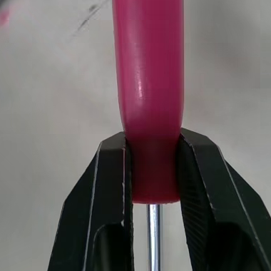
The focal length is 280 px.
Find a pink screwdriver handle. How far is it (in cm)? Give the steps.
Location: (148, 58)
Opposite edges: (118, 77), (183, 76)
Apparent span = √((183 − 118)² + (77 − 76)²) = 65 px
Real span ≈ 2.0 cm
Distance from the camera = focal length × real span / apparent span = 280 × 2.0 / 65 = 8.6 cm
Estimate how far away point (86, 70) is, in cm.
14.9
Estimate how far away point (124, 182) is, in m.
0.066
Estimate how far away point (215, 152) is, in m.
0.075
